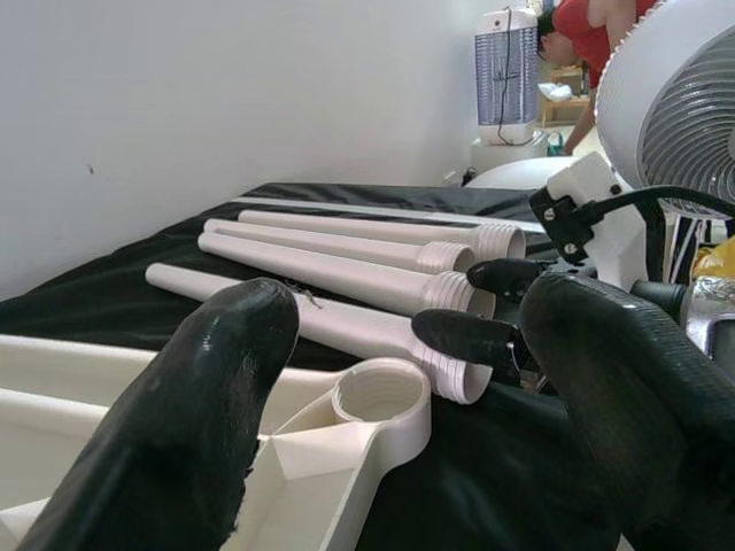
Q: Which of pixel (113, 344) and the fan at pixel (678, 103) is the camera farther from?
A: pixel (113, 344)
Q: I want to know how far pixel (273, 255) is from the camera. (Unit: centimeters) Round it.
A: Approximately 47 centimeters.
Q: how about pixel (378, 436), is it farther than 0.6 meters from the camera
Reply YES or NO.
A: NO
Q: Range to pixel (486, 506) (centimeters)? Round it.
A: I'd estimate 22 centimeters.
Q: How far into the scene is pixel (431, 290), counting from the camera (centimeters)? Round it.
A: 35 centimeters from the camera.
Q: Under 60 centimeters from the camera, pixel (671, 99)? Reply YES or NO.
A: YES
